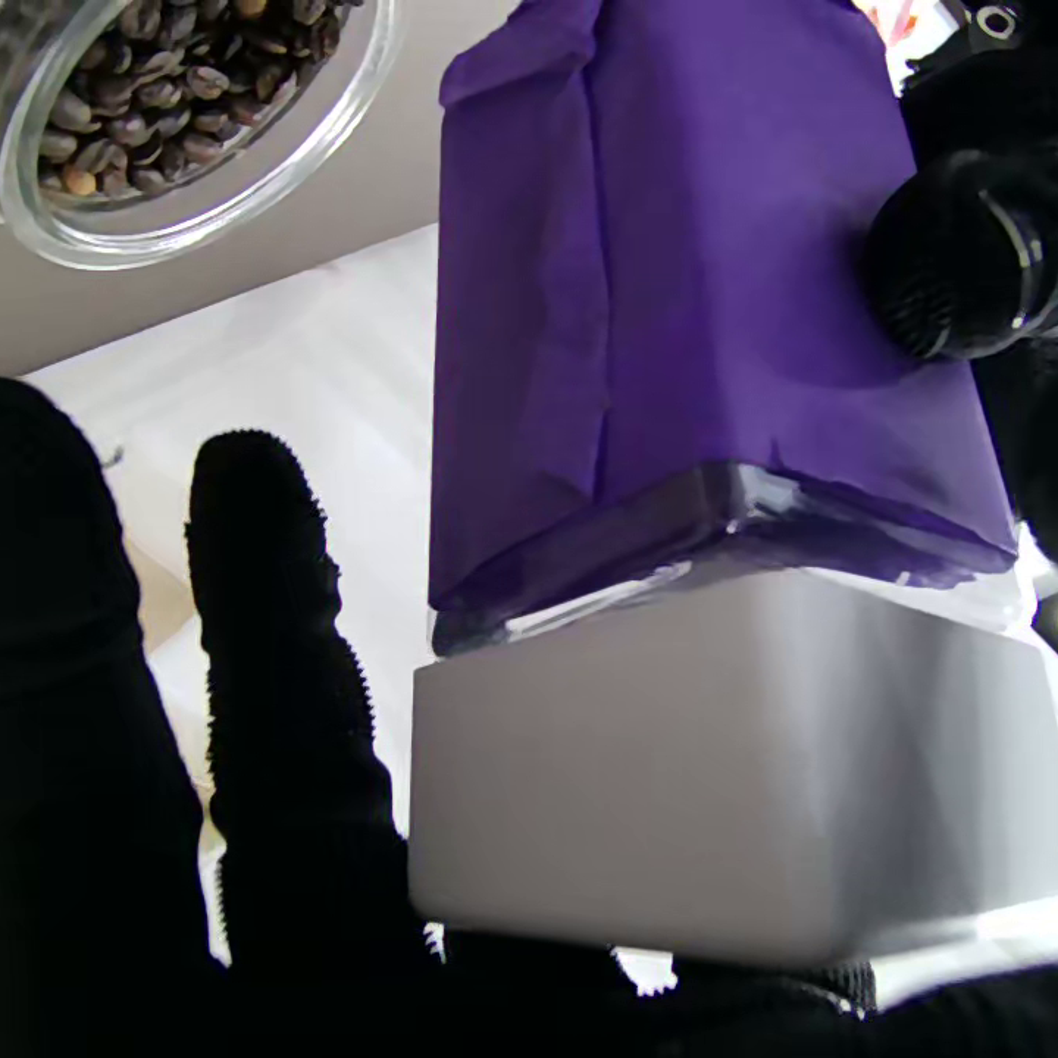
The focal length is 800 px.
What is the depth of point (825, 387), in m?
0.086
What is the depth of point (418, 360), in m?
0.665
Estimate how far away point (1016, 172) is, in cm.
9.0
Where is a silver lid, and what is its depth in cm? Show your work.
Location: (748, 763)
Endpoints: (701, 588), (767, 966)
Span in pixels = √((767 - 701)² + (966 - 588)²) = 384 px
Real span ≈ 3.0 cm
Depth = focal length × real span / span in pixels = 800 × 3.0 / 384 = 6.2 cm
